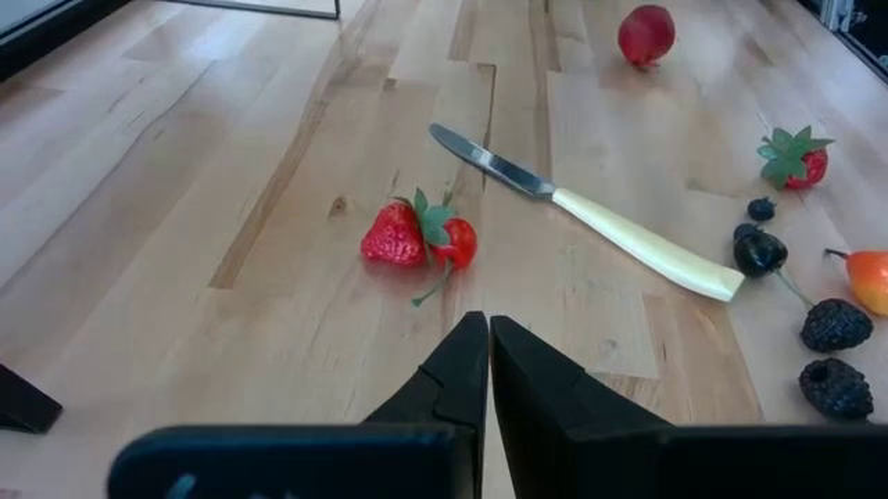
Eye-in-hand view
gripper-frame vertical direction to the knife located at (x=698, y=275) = down
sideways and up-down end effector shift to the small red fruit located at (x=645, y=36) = right by 0.16 m and up by 0.10 m
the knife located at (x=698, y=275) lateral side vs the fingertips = right
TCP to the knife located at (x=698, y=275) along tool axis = 0.12 m
